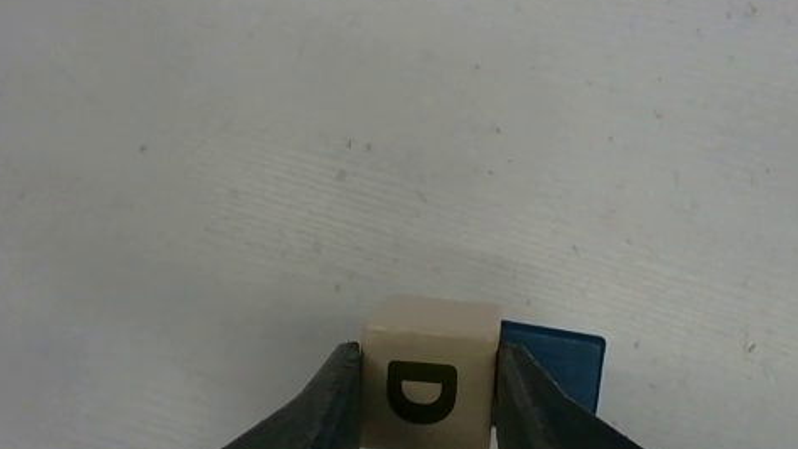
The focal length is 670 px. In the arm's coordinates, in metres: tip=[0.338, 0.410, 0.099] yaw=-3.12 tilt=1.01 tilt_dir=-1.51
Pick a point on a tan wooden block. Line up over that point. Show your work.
Tan wooden block: pixel (429, 350)
Going straight down, the gripper lands at: (434, 348)
Gap right in the picture ≈ -0.001 m
Gap up in the picture ≈ 0.000 m
Picture right, in the arm's axes = (cos(yaw), sin(yaw)) = (cos(-3.12), sin(-3.12)) = (-1.000, -0.022)
Picture up, in the arm's axes = (-sin(yaw), cos(yaw)) = (0.022, -1.000)
Move = gap right × picture right + gap up × picture up = -0.001 × (-1.000, -0.022) + 0.000 × (0.022, -1.000) = (0.001, 0.000) m
New position = tip + move = (0.338, 0.410) + (0.001, 0.000) = (0.339, 0.410) m
Distance to move = √(0.001² + 0.000²) = 0.001 m
Lined up to begin with (within 0.02 m)? 0.001 < 0.02, so yes
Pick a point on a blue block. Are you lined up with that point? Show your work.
Blue block: pixel (571, 355)
Going straight down, the gripper lands at: (434, 348)
Gap right in the picture ≈ 0.035 m
Gap up in the picture ≈ -0.002 m
Picture right, in the arm's axes = (cos(yaw), sin(yaw)) = (cos(-3.12), sin(-3.12)) = (-1.000, -0.022)
Picture up, in the arm's axes = (-sin(yaw), cos(yaw)) = (0.022, -1.000)
Move = gap right × picture right + gap up × picture up = 0.035 × (-1.000, -0.022) + (-0.002) × (0.022, -1.000) = (-0.035, 0.001) m
New position = tip + move = (0.338, 0.410) + (-0.035, 0.001) = (0.303, 0.411) m
Distance to move = √((-0.035)² + 0.001²) = 0.035 m
Lined up (within 0.02 m)? 0.035 ≥ 0.02, so no
